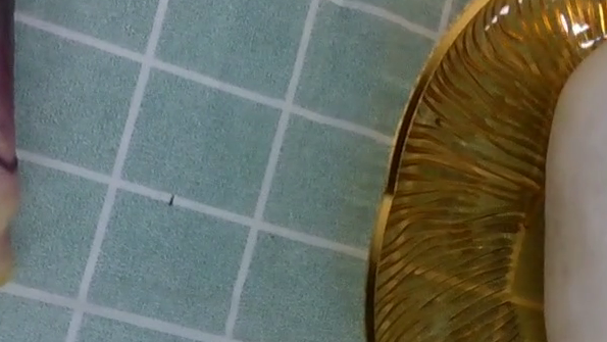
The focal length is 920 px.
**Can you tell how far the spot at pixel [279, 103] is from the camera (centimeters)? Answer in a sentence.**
The spot at pixel [279, 103] appears at a camera distance of 30.3 centimeters.

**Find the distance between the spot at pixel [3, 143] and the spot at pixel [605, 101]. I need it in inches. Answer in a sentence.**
The distance separating the spot at pixel [3, 143] and the spot at pixel [605, 101] is roughly 7.0 inches.

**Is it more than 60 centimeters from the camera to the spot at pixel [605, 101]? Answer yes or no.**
no

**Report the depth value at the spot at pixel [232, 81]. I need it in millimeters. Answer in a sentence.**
The distance between the lens and the spot at pixel [232, 81] is 298 millimeters.

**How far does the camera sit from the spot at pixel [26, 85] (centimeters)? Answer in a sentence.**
The range from the camera to the spot at pixel [26, 85] is 27.6 centimeters.

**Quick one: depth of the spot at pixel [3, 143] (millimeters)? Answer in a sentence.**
In this image, the depth of the spot at pixel [3, 143] is roughly 246 millimeters.

